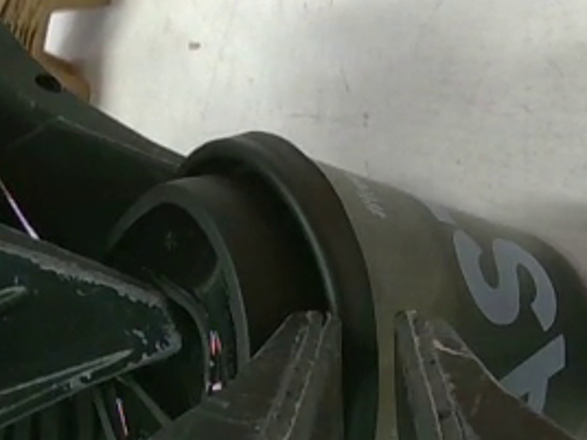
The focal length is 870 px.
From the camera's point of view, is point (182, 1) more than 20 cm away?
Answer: yes
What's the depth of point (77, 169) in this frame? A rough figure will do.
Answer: Maybe 23 cm.
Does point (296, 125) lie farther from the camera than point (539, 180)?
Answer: yes
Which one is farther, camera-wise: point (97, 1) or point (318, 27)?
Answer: Point (97, 1), I'd say.
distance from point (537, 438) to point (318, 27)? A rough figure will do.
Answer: About 26 cm.
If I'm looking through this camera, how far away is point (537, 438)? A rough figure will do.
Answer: 9 cm from the camera.
